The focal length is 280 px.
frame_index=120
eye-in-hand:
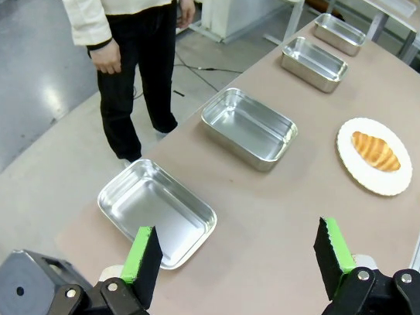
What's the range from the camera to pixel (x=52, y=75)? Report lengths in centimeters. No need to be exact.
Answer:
190 centimeters
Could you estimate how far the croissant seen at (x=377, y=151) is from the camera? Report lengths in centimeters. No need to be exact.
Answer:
57 centimeters
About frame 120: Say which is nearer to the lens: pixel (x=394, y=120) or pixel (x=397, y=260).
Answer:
Pixel (x=397, y=260)
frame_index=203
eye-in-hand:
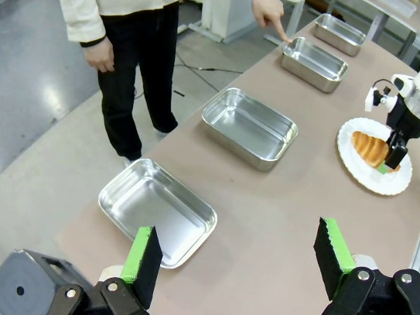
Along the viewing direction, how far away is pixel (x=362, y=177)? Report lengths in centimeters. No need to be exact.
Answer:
56 centimeters
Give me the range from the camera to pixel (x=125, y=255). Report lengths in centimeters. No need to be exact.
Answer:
45 centimeters
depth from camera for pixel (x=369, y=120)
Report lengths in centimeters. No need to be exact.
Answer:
66 centimeters
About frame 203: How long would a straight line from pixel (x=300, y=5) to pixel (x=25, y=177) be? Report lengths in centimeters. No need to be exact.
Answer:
186 centimeters
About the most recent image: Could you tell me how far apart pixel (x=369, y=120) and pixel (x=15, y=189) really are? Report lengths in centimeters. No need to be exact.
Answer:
180 centimeters
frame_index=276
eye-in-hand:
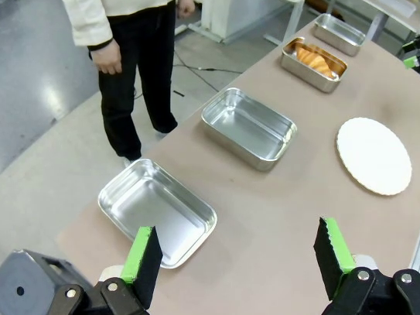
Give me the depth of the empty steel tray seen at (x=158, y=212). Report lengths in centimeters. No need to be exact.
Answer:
50 centimeters
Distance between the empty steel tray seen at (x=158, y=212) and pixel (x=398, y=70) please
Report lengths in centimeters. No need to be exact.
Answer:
96 centimeters
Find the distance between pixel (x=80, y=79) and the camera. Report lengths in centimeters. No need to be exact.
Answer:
191 centimeters
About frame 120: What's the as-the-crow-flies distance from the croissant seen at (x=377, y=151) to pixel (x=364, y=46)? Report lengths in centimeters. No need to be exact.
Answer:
55 centimeters
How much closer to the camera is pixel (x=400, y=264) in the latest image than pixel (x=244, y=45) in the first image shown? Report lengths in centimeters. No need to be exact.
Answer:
178 centimeters
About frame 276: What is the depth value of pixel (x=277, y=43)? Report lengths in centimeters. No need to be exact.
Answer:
227 centimeters
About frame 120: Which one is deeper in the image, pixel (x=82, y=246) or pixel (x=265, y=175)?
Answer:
Pixel (x=265, y=175)
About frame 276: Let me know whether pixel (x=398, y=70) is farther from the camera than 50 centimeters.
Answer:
Yes
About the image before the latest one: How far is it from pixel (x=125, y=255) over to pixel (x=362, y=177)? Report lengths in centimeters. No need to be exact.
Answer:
52 centimeters
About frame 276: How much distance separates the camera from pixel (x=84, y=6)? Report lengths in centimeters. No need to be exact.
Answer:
62 centimeters
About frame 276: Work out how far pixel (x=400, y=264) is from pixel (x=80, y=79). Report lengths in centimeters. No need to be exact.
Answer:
215 centimeters
